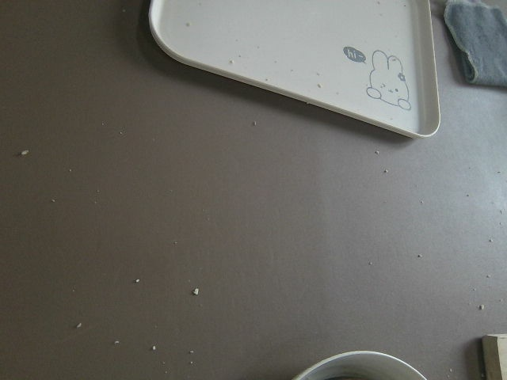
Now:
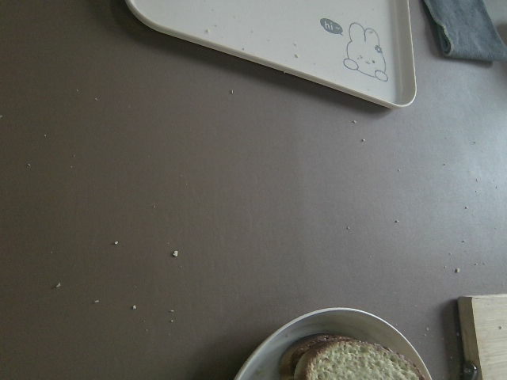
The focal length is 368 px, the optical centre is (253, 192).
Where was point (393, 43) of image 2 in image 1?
[416, 70]
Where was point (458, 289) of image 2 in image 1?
[482, 327]
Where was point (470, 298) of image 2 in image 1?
[495, 338]
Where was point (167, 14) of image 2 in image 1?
[192, 46]
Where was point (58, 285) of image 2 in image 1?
[79, 325]
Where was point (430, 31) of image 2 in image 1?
[454, 57]
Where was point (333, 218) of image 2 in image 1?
[356, 253]
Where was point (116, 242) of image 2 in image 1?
[137, 280]
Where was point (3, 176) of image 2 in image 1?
[27, 213]
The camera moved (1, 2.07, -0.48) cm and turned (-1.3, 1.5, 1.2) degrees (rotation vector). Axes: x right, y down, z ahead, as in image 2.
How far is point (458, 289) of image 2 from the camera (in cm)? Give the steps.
Match in image 1: (482, 327)
Lens distortion: small
Corrected for the turn = (482, 327) rotated by (1.3, -1.5, -1.2) degrees = (470, 311)
Shift in y = 311 - 289 = 22 px
Pixels from centre = 311 - 192 = 119 px
Depth = (focal length · move down - pixels from centre · move ahead) / shift = (368 · 2.07 - 119 · (-0.48)) / 22 = (761.76 - (-57.12)) / 22 = 818.88 / 22 = 37.2 cm
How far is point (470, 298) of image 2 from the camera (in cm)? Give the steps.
Match in image 1: (495, 338)
Lens distortion: small
Corrected for the turn = (495, 338) rotated by (1.3, -1.5, -1.2) degrees = (482, 321)
Shift in y = 321 - 298 = 23 px
Pixels from centre = 321 - 192 = 129 px
Depth = (focal length · move down - pixels from centre · move ahead) / shift = (368 · 2.07 - 129 · (-0.48)) / 23 = (761.76 - (-61.92)) / 23 = 823.68 / 23 = 35.8 cm
